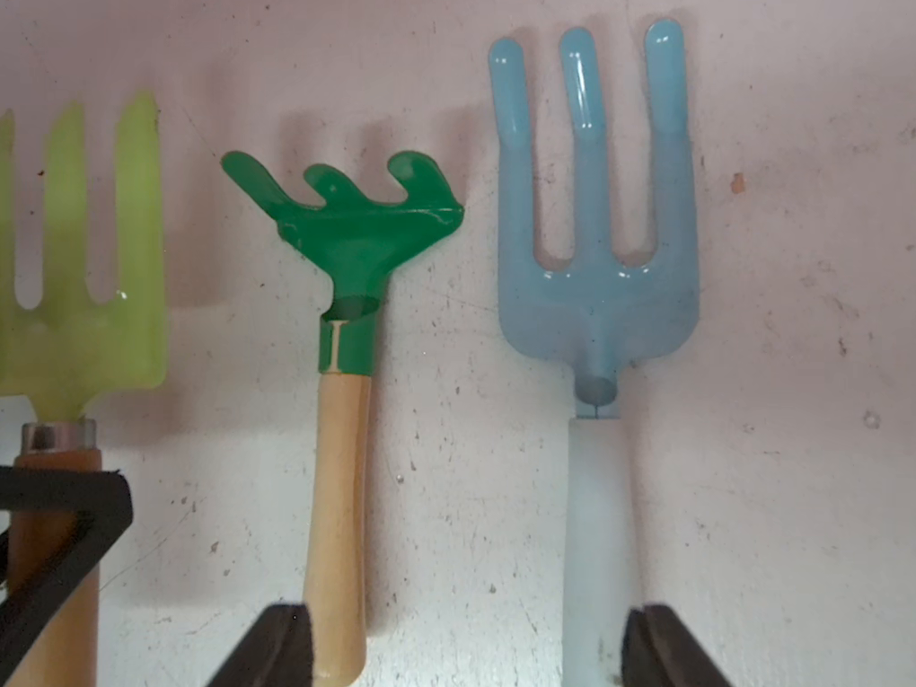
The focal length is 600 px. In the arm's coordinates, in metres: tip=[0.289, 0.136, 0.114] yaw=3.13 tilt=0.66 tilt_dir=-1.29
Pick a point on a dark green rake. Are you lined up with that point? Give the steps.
Dark green rake: at (342, 403)
Going straight down, the gripper lands at: (556, 523)
Gap right in the picture ≈ -0.067 m
Gap up in the picture ≈ 0.035 m
Picture right, in the arm's axes = (cos(yaw), sin(yaw)) = (cos(3.13), sin(3.13)) = (-1.000, 0.012)
Picture up, in the arm's axes = (-sin(yaw), cos(yaw)) = (-0.012, -1.000)
Move = gap right × picture right + gap up × picture up = -0.067 × (-1.000, 0.012) + 0.035 × (-0.012, -1.000) = (0.067, -0.036) m
Goal = tip + move = (0.289, 0.136) + (0.067, -0.036) = (0.356, 0.100) m
Distance to move = √(0.067² + (-0.036)²) = 0.076 m
Lined up (within 0.02 m)? 0.076 ≥ 0.02, so no
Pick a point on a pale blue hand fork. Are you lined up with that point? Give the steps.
Pale blue hand fork: at (594, 339)
Going straight down, the gripper lands at: (556, 523)
Gap right in the picture ≈ 0.013 m
Gap up in the picture ≈ 0.054 m
Picture right, in the arm's axes = (cos(yaw), sin(yaw)) = (cos(3.13), sin(3.13)) = (-1.000, 0.012)
Picture up, in the arm's axes = (-sin(yaw), cos(yaw)) = (-0.012, -1.000)
Move = gap right × picture right + gap up × picture up = 0.013 × (-1.000, 0.012) + 0.054 × (-0.012, -1.000) = (-0.014, -0.054) m
Goal = tip + move = (0.289, 0.136) + (-0.014, -0.054) = (0.275, 0.082) m
Distance to move = √((-0.014)² + (-0.054)²) = 0.056 m
Lined up (within 0.02 m)? 0.056 ≥ 0.02, so no
